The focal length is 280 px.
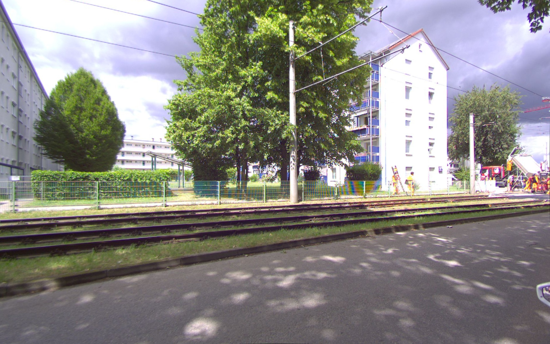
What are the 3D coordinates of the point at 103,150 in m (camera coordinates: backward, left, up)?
(-32.42, 19.98, 2.66)

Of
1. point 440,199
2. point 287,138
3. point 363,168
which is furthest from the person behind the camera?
point 363,168

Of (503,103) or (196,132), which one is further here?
(503,103)

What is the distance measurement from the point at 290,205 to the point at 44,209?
9.86 metres

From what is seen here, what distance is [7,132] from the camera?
2619cm

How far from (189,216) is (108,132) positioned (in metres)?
28.1

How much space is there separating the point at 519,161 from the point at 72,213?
46.5 metres

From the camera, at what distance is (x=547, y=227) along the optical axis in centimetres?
811

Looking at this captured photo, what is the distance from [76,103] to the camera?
3097cm

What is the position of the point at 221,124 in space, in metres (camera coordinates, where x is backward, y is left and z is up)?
(-17.46, 3.43, 2.95)

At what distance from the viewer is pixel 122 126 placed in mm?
36109

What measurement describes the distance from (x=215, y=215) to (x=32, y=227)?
16.9 feet

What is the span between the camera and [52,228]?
7.70 m

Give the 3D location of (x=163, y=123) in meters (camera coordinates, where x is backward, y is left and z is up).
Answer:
(-16.59, 6.67, 2.85)

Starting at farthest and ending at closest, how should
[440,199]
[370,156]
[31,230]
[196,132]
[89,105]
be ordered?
[89,105], [370,156], [440,199], [196,132], [31,230]

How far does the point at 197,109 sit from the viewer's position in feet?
51.2

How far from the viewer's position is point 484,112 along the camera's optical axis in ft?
174

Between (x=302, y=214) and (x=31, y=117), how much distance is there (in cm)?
4414

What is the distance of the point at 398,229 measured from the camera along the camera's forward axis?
7.35 m

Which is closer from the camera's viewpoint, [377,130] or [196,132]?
[196,132]

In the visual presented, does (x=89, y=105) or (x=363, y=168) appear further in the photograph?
(x=89, y=105)

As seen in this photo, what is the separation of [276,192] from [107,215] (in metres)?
10.5

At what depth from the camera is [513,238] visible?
6635 mm
